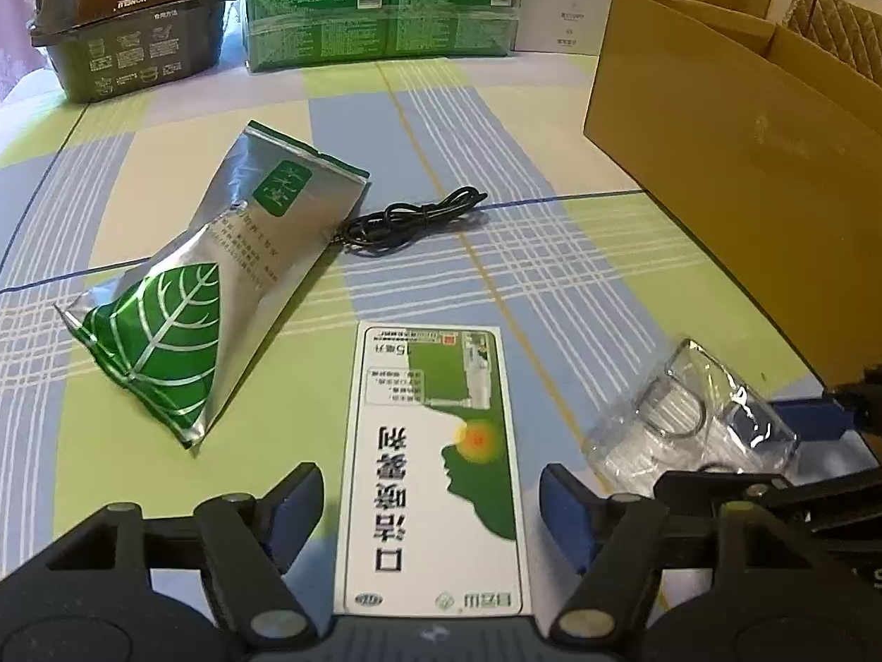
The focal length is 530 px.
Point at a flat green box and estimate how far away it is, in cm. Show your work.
Position in the image: (438, 460)
Edge pixels: (344, 469), (517, 473)
Size in the image = √((517 - 344)² + (473 - 469)²) = 173 px
Real size ≈ 4.6 cm
Distance from the camera = focal length × real size / size in the image = 530 × 4.6 / 173 = 14.1 cm
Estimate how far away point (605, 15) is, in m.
0.49
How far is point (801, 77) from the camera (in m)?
0.35
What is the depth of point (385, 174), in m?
0.33
